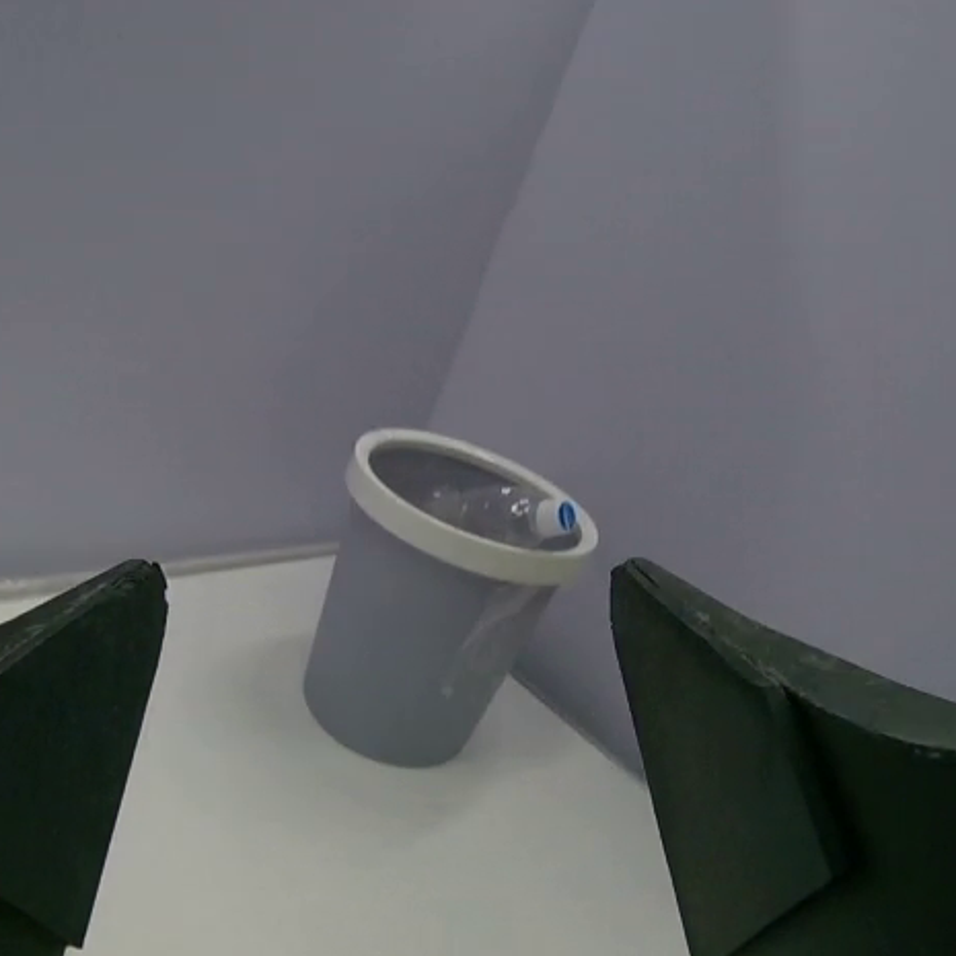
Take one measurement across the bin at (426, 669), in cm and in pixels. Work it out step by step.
Physical span ≈ 34.3 cm
Edge pixels: (358, 751), (493, 455)
Apparent span = √((493 − 358)² + (751 − 455)²) = 325 px
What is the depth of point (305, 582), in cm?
106.2
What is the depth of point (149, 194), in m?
0.74
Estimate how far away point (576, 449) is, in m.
1.03
